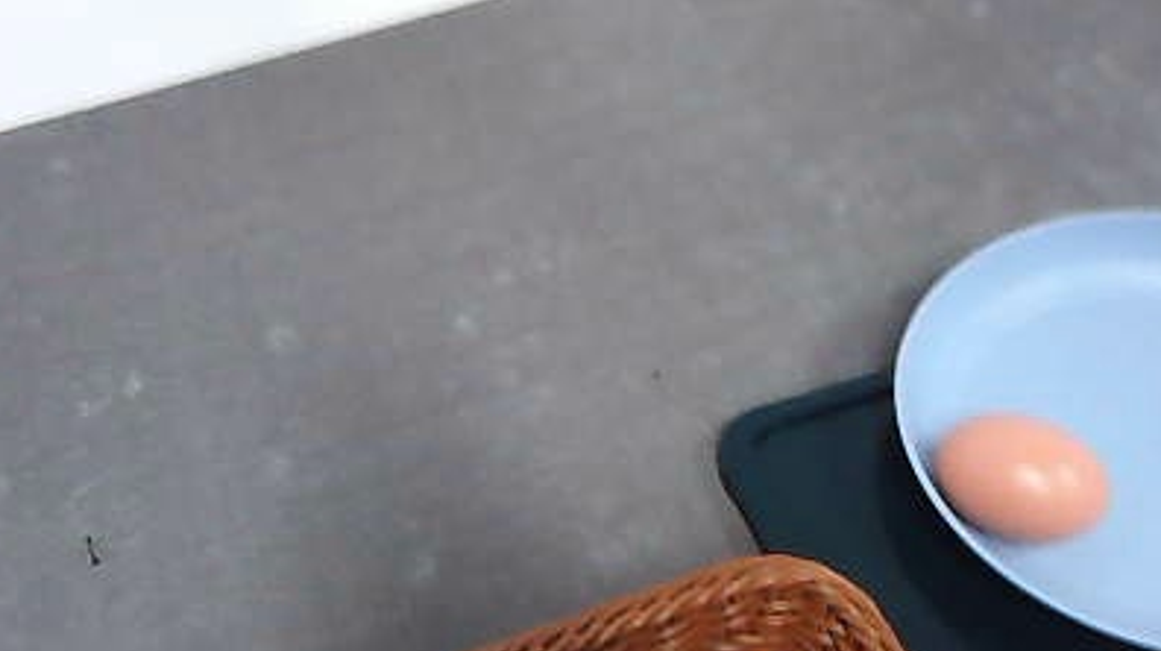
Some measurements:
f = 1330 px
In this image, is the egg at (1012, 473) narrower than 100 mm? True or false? True.
